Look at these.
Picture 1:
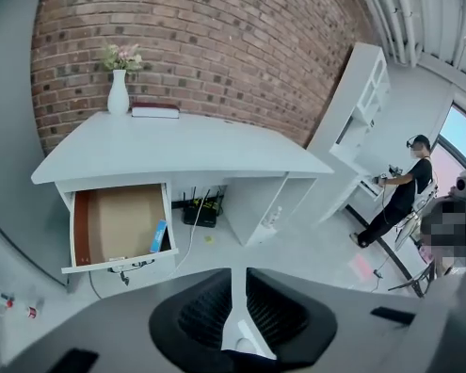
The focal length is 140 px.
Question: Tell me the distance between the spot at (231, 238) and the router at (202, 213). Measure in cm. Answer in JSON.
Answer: {"answer_cm": 34.6}

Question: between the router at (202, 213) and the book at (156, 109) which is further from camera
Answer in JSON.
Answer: {"answer": "router"}

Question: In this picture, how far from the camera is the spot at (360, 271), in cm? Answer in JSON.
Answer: {"answer_cm": 118.9}

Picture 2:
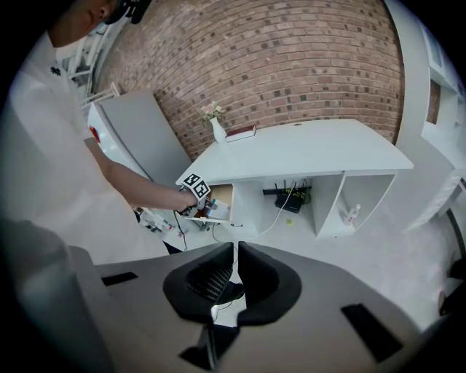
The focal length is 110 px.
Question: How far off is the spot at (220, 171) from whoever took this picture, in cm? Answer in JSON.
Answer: {"answer_cm": 61.0}

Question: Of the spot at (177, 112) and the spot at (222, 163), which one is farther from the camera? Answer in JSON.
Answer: {"answer": "spot at (177, 112)"}

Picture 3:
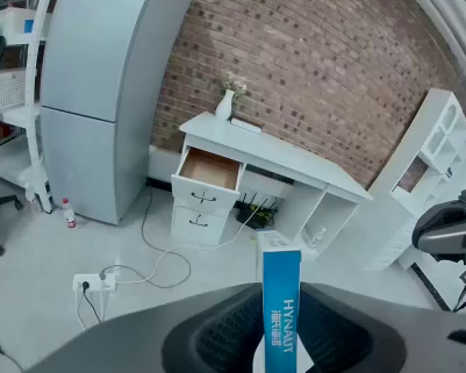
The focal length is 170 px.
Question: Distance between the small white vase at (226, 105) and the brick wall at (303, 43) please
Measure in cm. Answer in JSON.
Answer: {"answer_cm": 83.1}

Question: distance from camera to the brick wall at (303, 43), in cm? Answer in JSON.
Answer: {"answer_cm": 117.2}

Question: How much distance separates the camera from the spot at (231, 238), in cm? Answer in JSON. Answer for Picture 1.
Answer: {"answer_cm": 118.2}

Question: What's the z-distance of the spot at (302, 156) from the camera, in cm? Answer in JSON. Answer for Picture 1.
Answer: {"answer_cm": 88.9}

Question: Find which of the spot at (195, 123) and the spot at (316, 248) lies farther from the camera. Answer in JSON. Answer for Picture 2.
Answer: {"answer": "spot at (195, 123)"}

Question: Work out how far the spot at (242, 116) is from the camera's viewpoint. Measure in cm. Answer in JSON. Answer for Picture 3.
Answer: {"answer_cm": 147.8}

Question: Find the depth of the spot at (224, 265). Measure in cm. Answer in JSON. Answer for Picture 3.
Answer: {"answer_cm": 123.1}

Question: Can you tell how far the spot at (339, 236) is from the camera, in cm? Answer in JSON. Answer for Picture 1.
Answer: {"answer_cm": 160.4}

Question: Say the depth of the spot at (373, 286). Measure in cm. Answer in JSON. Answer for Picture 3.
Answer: {"answer_cm": 128.7}

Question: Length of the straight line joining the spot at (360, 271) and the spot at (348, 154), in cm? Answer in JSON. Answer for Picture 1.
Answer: {"answer_cm": 172.7}

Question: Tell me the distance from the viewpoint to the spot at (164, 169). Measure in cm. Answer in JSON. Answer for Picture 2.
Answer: {"answer_cm": 99.3}

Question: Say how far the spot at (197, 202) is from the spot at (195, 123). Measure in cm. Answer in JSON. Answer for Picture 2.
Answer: {"answer_cm": 98.5}

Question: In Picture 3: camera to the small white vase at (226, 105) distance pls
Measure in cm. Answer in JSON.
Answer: {"answer_cm": 133.4}

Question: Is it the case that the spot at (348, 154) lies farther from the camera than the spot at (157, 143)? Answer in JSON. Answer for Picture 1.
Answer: {"answer": true}

